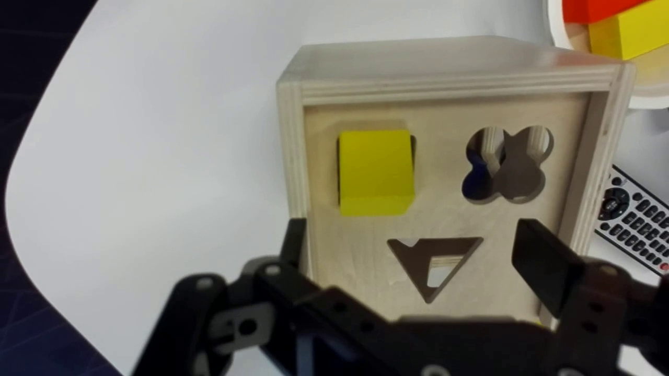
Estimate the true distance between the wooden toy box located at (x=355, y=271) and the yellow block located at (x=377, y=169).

0.063 m

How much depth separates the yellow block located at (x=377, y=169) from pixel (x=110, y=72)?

0.120 m

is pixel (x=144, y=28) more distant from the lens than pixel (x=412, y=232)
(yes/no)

yes

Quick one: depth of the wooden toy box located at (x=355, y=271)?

0.196 m

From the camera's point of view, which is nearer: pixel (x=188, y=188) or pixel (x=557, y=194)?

pixel (x=557, y=194)

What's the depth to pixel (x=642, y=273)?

0.351 m

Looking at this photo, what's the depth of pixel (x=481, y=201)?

0.180 m

